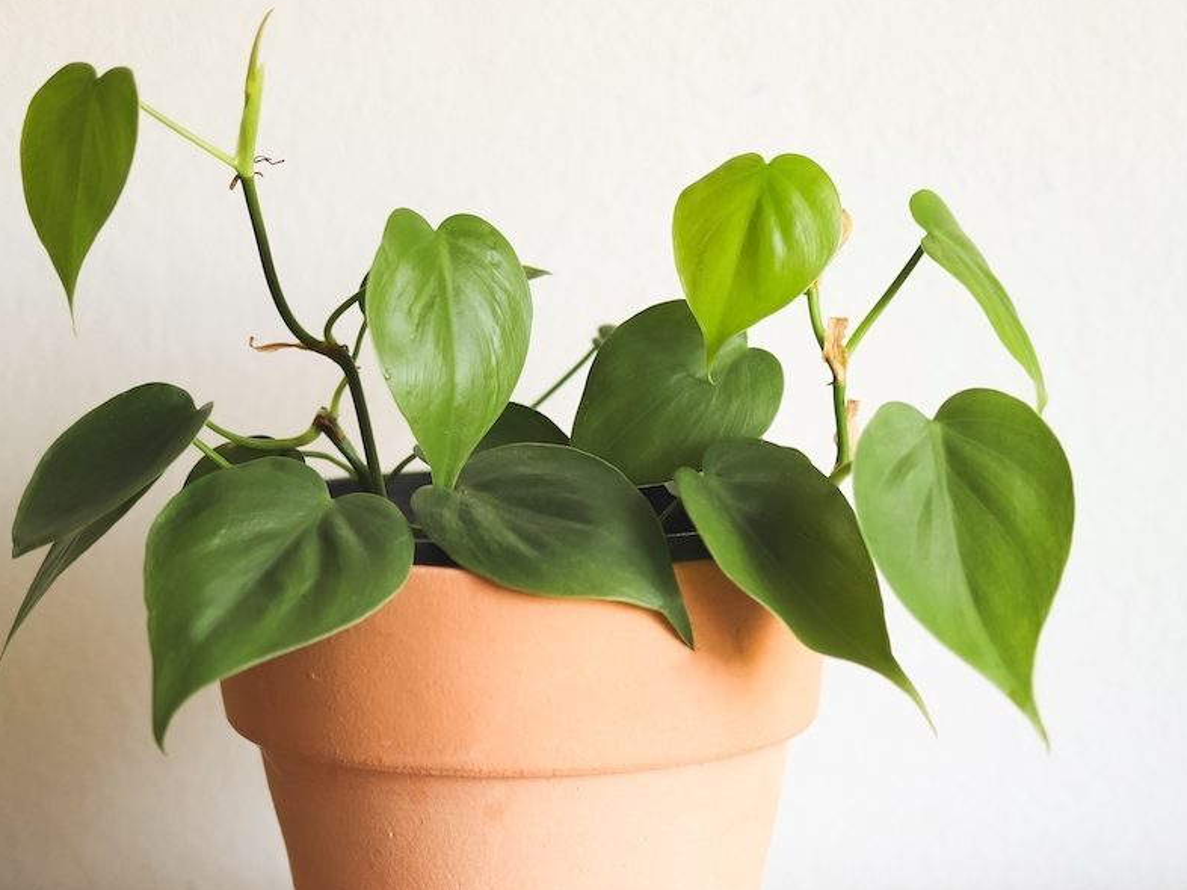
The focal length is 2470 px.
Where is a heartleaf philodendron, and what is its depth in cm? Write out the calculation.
Pixel: (535, 475)
Edges: (68, 429), (1065, 484)
Apparent span = √((1065 − 68)² + (484 − 429)²) = 999 px
True span ≈ 24.2 cm
Distance from the camera = focal length × true span / apparent span = 2470 × 24.2 / 999 = 59.8 cm
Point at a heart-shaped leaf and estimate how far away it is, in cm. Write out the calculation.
Pixel: (970, 525)
Edges: (937, 414), (1044, 736)
Apparent span = √((1044 − 937)² + (736 − 414)²) = 339 px
True span ≈ 8.1 cm
Distance from the camera = focal length × true span / apparent span = 2470 × 8.1 / 339 = 59.0 cm
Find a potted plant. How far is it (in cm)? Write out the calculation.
Pixel: (544, 596)
Edges: (59, 443), (1038, 721)
Apparent span = √((1038 − 59)² + (721 − 443)²) = 1018 px
True span ≈ 25.5 cm
Distance from the camera = focal length × true span / apparent span = 2470 × 25.5 / 1018 = 61.9 cm
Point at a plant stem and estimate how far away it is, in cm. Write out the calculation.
Pixel: (314, 343)
Edges: (239, 182), (385, 491)
Apparent span = √((385 − 239)² + (491 − 182)²) = 342 px
True span ≈ 8.7 cm
Distance from the camera = focal length × true span / apparent span = 2470 × 8.7 / 342 = 62.8 cm
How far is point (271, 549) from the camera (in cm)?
58.4
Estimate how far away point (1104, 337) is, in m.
0.853
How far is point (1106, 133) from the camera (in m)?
0.843
